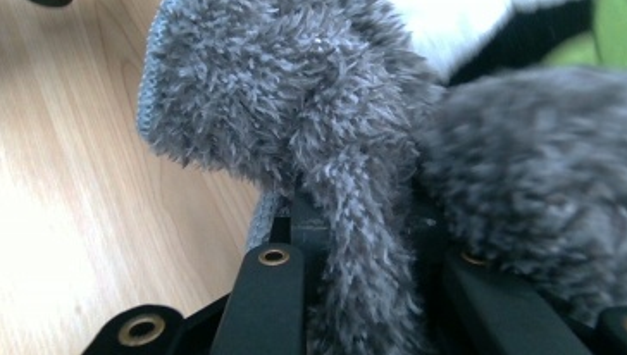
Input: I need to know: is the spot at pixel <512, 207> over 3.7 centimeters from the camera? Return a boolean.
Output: true
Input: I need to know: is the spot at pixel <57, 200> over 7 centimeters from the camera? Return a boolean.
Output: true
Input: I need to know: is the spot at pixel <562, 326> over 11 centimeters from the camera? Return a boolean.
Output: false
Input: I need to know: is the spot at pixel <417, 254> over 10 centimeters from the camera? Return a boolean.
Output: false
